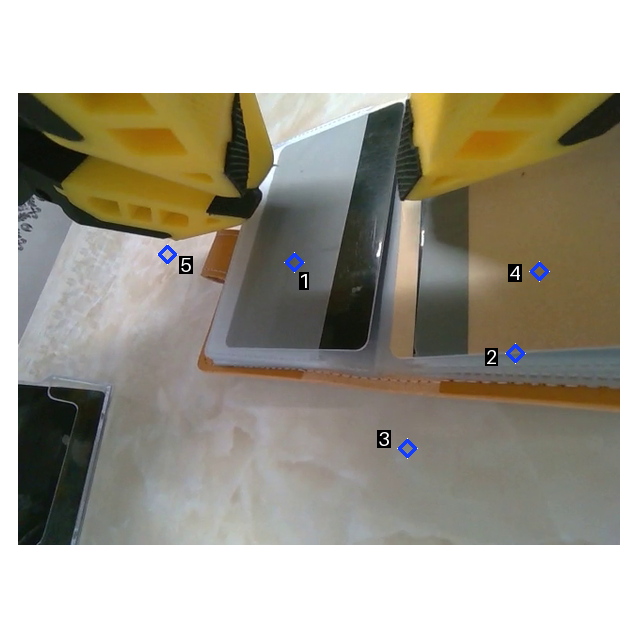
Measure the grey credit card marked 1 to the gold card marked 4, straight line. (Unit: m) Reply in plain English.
Roughly 0.072 m.
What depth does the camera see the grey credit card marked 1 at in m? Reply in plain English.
0.121 m.
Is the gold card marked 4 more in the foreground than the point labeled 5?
Yes.
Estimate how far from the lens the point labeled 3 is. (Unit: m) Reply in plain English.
Roughly 0.089 m from the viewpoint.
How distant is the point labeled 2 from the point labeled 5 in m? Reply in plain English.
Straight line: 0.229 m.
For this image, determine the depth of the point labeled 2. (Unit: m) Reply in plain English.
0.069 m from the camera.
